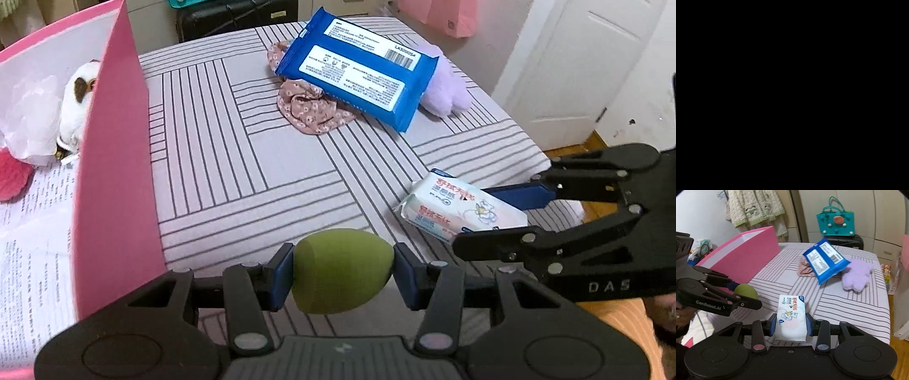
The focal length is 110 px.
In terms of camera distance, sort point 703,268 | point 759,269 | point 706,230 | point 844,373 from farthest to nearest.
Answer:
point 706,230, point 759,269, point 703,268, point 844,373

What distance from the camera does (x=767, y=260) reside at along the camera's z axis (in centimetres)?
36.2

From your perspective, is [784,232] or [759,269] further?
[784,232]

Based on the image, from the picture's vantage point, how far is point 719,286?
0.183 m

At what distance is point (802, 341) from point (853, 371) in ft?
0.320

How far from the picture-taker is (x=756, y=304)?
0.560 feet

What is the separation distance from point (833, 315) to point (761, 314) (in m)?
0.139

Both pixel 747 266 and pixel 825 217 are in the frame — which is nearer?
pixel 747 266

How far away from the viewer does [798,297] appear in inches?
6.66

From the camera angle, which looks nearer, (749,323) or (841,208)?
(749,323)

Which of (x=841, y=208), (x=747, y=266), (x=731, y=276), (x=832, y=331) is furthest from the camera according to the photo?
(x=841, y=208)

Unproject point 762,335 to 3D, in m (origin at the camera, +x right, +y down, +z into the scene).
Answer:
(-0.020, 0.031, 0.072)

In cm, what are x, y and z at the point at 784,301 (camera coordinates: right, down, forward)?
(-0.9, 1.5, 16.3)

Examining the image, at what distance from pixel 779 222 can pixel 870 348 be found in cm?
134.5

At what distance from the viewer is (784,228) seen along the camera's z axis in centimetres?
115.9

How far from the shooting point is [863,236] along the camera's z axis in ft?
2.474

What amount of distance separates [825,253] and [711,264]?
416 millimetres

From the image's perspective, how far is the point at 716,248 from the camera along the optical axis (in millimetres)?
1134

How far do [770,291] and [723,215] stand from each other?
5.067 ft

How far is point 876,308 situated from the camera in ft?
0.535

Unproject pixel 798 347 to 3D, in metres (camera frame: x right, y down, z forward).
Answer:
(0.004, 0.032, 0.056)

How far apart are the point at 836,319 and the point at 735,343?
0.544 feet

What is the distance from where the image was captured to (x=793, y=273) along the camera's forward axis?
291mm
